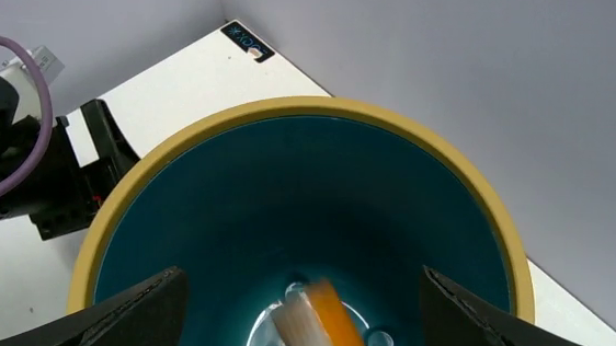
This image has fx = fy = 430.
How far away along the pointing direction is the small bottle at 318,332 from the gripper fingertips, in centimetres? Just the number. 9.3
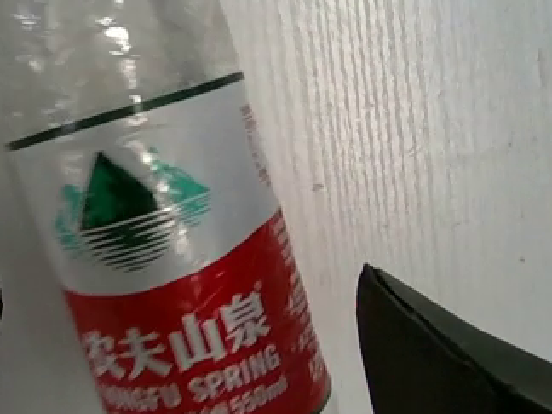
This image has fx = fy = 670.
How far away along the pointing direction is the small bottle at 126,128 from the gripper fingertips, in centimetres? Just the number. 2.3
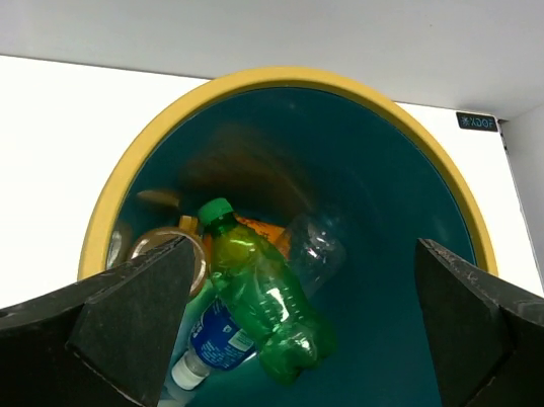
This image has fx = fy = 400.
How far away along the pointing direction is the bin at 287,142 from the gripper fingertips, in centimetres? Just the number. 14.9
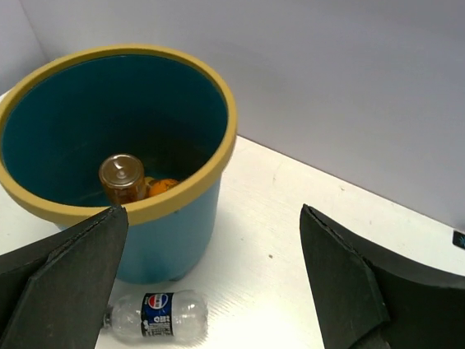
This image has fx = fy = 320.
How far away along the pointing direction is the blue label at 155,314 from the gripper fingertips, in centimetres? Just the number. 4.4
